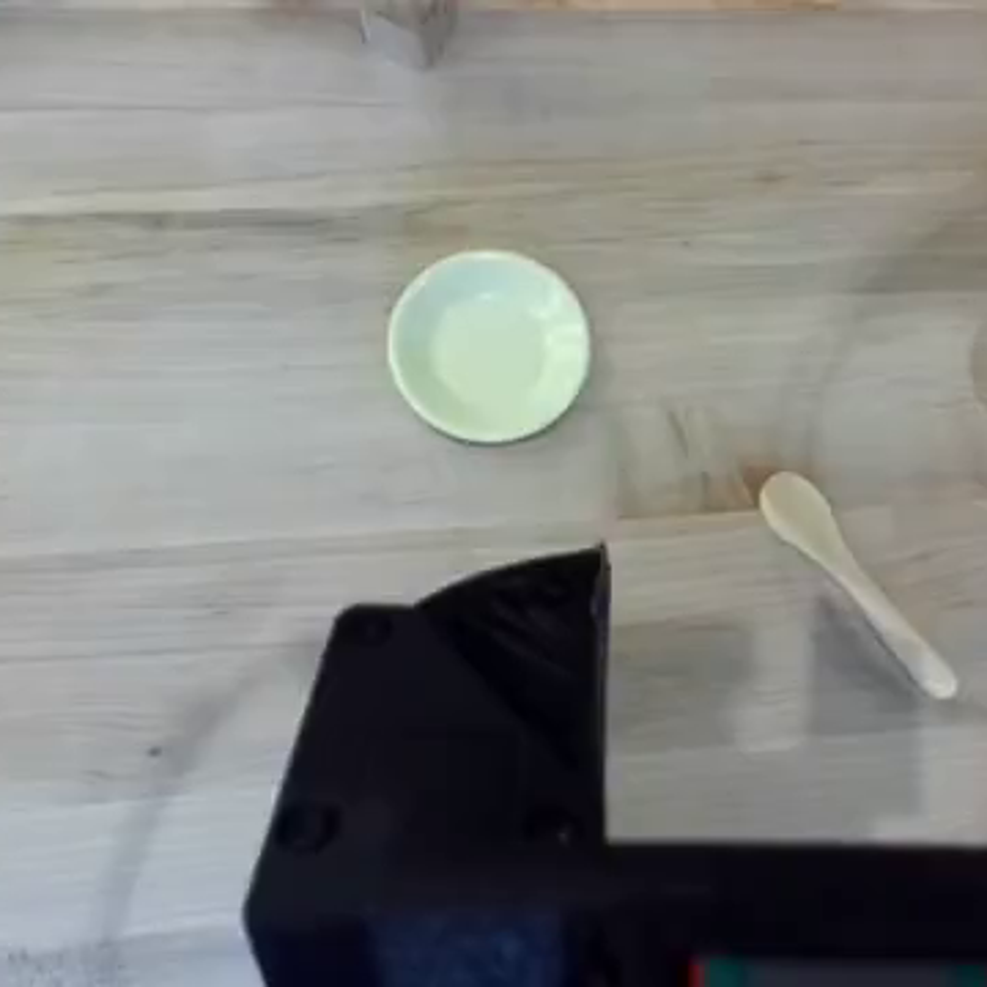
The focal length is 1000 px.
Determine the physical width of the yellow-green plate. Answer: 8.0 centimetres
